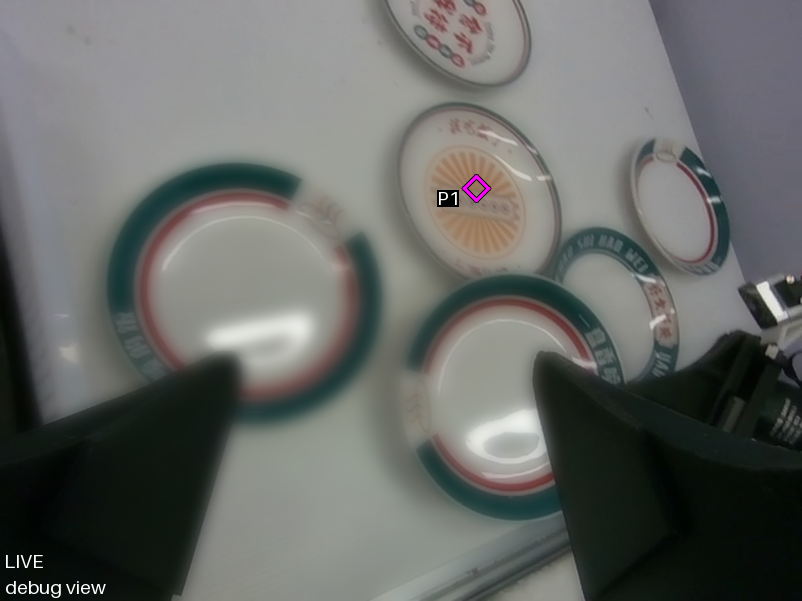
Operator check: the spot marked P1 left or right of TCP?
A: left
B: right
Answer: B: right
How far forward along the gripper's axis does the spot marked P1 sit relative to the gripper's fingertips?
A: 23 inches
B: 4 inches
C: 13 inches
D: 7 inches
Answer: C: 13 inches
